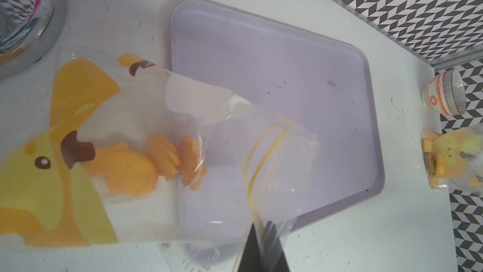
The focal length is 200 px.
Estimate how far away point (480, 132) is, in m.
0.489
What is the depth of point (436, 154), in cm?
53.6
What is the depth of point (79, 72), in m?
0.172
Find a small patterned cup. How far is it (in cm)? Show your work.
Location: (444, 94)
Edges: (438, 75), (447, 115)
Apparent span = sqrt((447 - 438)^2 + (115 - 75)^2) = 41 px
True span ≈ 10.7 cm
Distance = focal length * true span / apparent span = 200 * 10.7 / 41 = 52.2 cm
